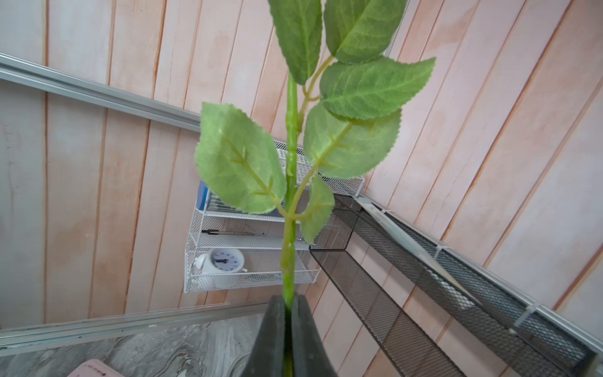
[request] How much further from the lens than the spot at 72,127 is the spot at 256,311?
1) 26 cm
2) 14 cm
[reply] 1)
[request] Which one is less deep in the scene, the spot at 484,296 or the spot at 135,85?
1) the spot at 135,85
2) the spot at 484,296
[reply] 2)
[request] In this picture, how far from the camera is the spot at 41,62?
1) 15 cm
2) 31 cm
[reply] 2)
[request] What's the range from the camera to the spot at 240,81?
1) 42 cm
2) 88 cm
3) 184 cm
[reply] 1)
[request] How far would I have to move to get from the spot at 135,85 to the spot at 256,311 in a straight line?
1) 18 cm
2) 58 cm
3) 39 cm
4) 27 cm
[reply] 2)
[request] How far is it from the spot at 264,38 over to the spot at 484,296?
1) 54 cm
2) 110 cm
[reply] 1)
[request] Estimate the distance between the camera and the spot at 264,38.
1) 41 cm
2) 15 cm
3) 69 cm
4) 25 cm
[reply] 1)
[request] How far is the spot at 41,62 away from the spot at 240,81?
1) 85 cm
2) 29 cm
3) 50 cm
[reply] 2)
